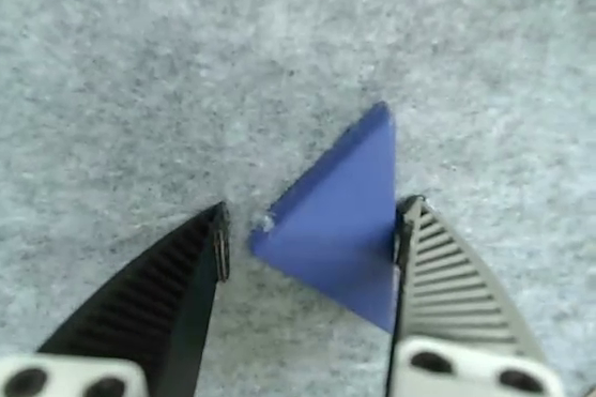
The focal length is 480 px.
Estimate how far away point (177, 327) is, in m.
0.089
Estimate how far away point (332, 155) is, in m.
0.105
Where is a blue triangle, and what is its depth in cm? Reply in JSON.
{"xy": [329, 234], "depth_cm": 11.2}
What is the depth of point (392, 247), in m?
0.114
